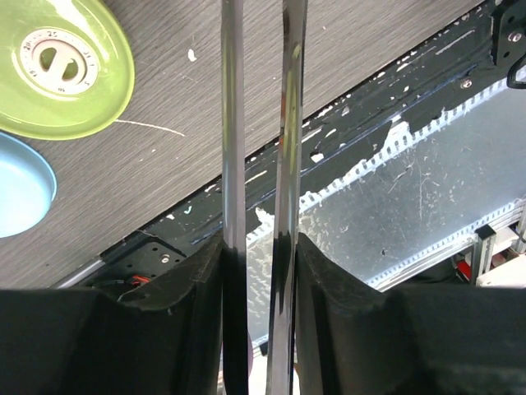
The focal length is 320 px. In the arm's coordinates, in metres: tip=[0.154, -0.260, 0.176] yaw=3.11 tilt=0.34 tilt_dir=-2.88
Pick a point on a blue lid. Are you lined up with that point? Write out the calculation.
Blue lid: at (28, 180)
Where the gripper would land: (195, 82)
Gap right in the image: about -0.140 m
Gap up in the image: about -0.051 m
Image right, in the arm's axes = (cos(yaw), sin(yaw)) = (cos(3.11), sin(3.11)) = (-1.000, 0.032)
Image up, in the arm's axes = (-sin(yaw), cos(yaw)) = (-0.032, -1.000)
Move = gap right * image right + gap up * image up = -0.140 * (-1.000, 0.032) + (-0.051) * (-0.032, -1.000) = (0.142, 0.047) m
Target = tip + move = (0.154, -0.260) + (0.142, 0.047) = (0.296, -0.213) m
Length of the move = sqrt(0.142^2 + 0.047^2) = 0.150 m
Lined up (within 0.02 m)? 0.150 >= 0.02, so no
